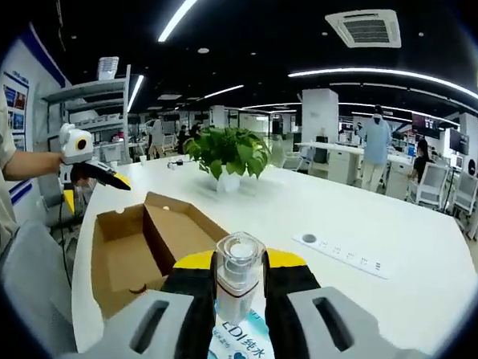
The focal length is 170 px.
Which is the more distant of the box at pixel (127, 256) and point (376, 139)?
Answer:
The farther one is point (376, 139).
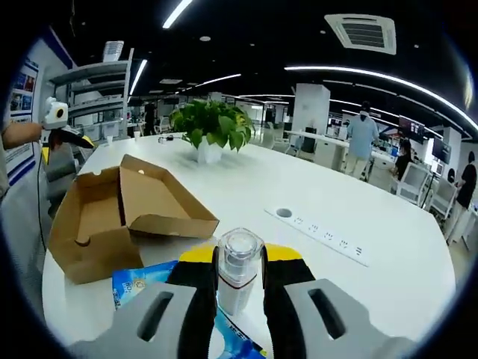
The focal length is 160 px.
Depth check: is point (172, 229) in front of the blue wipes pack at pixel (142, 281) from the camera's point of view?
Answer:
No.
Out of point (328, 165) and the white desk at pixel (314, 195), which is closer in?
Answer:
Should be the white desk at pixel (314, 195).
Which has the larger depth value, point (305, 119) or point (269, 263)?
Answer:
The more distant is point (305, 119).
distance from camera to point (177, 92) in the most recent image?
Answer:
Around 510 centimeters.
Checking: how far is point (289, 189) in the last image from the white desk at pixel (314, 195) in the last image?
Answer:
Close to 9 centimeters.
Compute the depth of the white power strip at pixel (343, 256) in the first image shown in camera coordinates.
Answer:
The camera is 33 centimeters from the white power strip at pixel (343, 256) in the first image shown.
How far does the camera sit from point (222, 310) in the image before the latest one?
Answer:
Looks like 13 centimeters.
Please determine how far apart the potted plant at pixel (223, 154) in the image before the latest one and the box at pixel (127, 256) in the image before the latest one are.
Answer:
About 50 centimeters apart.
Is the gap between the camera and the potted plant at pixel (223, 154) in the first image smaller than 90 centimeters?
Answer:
Yes.
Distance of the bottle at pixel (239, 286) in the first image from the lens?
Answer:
Estimated at 10 centimeters.
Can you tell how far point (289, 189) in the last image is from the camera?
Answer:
52 centimeters or so.
